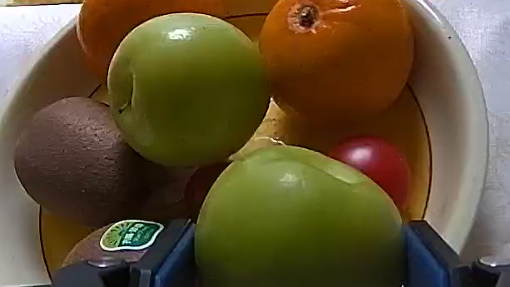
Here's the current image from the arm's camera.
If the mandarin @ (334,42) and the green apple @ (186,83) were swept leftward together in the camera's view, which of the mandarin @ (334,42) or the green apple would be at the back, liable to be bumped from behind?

The mandarin.

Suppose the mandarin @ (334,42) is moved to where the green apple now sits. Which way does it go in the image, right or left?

Left.

